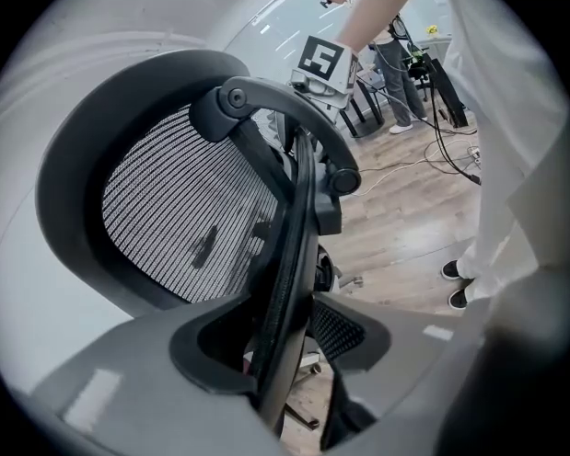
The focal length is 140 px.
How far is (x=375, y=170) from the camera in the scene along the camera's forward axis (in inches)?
47.01

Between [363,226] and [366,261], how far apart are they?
11.70 inches

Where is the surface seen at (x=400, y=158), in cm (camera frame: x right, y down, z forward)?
(110.9, -66.7, 102.8)

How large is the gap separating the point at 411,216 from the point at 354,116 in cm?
197.0

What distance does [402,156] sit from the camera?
3.317 ft

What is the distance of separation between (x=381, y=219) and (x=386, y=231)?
11.6cm

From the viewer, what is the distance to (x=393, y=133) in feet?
3.980

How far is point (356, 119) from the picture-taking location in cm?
178.1

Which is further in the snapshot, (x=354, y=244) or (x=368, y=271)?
(x=354, y=244)

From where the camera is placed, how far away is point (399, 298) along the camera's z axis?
60.5 centimetres

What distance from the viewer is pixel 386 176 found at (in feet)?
3.510

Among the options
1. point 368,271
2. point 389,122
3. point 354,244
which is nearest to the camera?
point 368,271

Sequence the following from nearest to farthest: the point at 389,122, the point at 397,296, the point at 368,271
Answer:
the point at 397,296 < the point at 368,271 < the point at 389,122

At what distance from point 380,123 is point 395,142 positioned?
61.4cm

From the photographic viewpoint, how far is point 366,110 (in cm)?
159.9

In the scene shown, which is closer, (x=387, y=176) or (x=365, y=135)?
(x=387, y=176)

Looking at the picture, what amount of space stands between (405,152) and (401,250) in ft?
3.382

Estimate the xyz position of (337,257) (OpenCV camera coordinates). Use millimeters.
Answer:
(419, 240, 1060)

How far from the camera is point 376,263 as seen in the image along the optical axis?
2.694 ft

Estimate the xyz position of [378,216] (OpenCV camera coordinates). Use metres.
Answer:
(0.732, -0.089, 0.975)

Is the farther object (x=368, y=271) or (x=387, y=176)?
(x=387, y=176)

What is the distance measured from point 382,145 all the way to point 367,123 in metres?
0.701

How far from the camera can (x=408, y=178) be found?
2.936ft
